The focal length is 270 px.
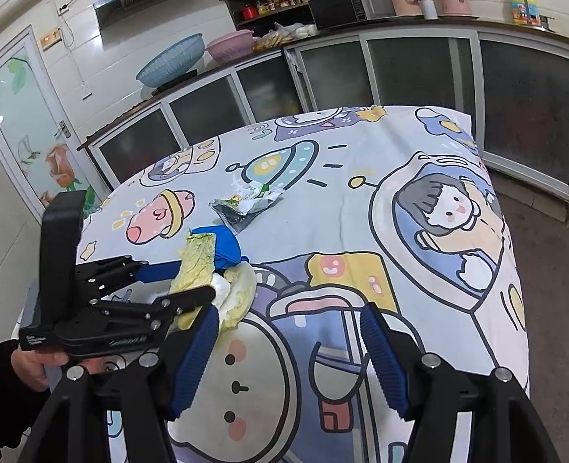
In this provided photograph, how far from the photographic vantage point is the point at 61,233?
12.6cm

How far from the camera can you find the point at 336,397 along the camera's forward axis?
6.06 inches

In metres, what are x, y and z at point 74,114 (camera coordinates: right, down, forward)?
(-1.578, -0.883, 1.418)

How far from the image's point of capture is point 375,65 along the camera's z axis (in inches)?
42.98

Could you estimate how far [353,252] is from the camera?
245 mm

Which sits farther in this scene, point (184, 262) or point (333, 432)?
point (184, 262)

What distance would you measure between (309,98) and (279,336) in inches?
71.42

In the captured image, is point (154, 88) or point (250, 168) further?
point (154, 88)

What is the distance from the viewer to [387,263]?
222mm

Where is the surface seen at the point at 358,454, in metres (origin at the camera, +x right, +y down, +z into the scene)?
(0.044, 0.136, 0.118)

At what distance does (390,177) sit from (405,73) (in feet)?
3.401

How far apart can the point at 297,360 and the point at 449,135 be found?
1.336 feet

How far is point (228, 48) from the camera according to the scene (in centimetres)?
148.0

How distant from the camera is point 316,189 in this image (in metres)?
0.345

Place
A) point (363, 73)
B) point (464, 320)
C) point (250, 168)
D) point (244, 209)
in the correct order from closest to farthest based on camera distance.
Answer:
point (464, 320) < point (244, 209) < point (250, 168) < point (363, 73)

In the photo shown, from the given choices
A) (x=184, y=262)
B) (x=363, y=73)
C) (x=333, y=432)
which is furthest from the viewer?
(x=363, y=73)

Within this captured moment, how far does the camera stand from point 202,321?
10.3 centimetres

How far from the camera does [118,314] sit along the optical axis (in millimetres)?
164

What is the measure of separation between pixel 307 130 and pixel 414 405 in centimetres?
51.4

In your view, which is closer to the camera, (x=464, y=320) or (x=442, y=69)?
(x=464, y=320)

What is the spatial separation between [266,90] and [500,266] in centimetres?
178.9

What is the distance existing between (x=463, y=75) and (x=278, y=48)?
1.241 m

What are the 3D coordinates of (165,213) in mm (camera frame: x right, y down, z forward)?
(-208, -33, 438)
